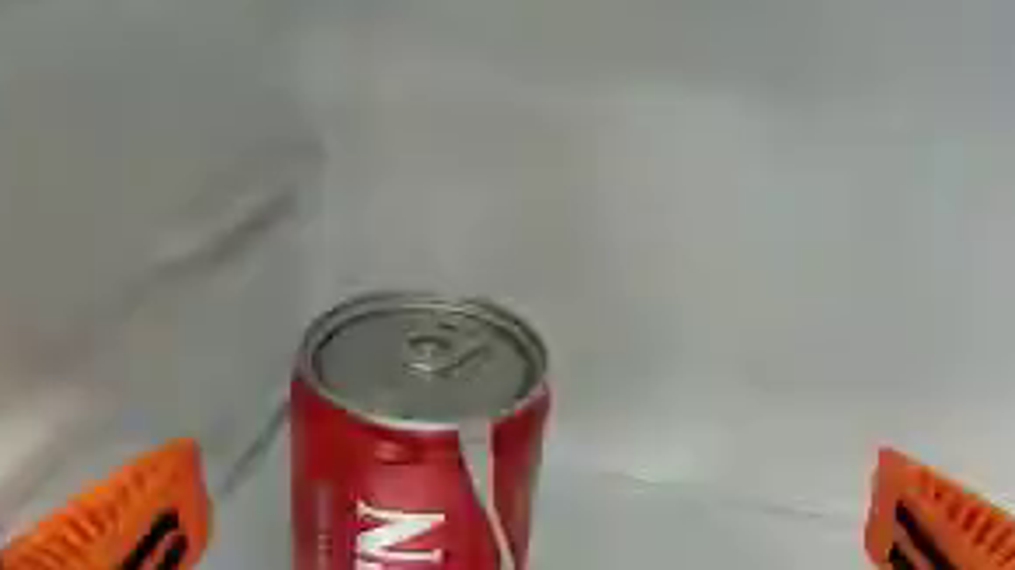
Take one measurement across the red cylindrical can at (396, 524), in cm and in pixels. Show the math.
Actual size ≈ 5.3 cm
Endpoints: (293, 518), (530, 534)
Size in the image = √((530 - 293)² + (534 - 518)²) = 238 px
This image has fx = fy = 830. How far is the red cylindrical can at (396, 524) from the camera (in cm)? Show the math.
Distance = focal length × actual size / size in the image = 830 × 5.3 / 238 = 18.5 cm
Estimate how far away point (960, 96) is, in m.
0.265
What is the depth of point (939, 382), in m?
0.300
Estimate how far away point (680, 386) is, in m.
0.315
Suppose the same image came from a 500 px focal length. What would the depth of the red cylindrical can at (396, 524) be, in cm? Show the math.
Distance = focal length × actual size / size in the image = 500 × 5.3 / 238 = 11.1 cm
